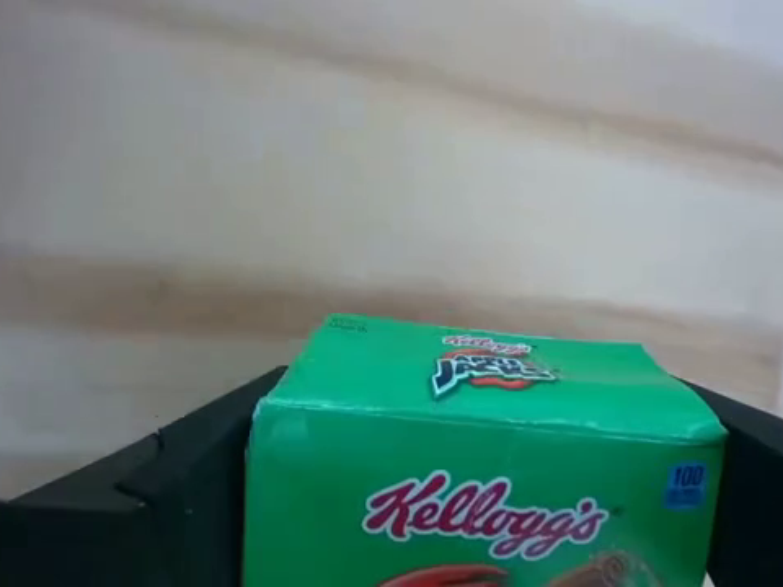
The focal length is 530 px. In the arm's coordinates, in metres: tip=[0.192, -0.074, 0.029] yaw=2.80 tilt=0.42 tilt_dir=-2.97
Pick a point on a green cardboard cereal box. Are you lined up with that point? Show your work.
Green cardboard cereal box: pixel (475, 457)
Going straight down, the gripper lands at: (472, 390)
Offset right in the picture ≈ -0.015 m
Offset up in the picture ≈ 0.001 m
Picture right, in the arm's axes = (cos(yaw), sin(yaw)) = (cos(2.80), sin(2.80)) = (-0.942, 0.335)
Picture up, in the arm's axes = (-sin(yaw), cos(yaw)) = (-0.335, -0.942)
Move = offset right × picture right + offset up × picture up = -0.015 × (-0.942, 0.335) + 0.001 × (-0.335, -0.942) = (0.014, -0.006) m
Target = tip + move = (0.192, -0.074) + (0.014, -0.006) = (0.206, -0.080) m
Length of the move = √(0.014² + (-0.006)²) = 0.015 m
Lined up (within 0.02 m)? 0.015 < 0.02, so yes
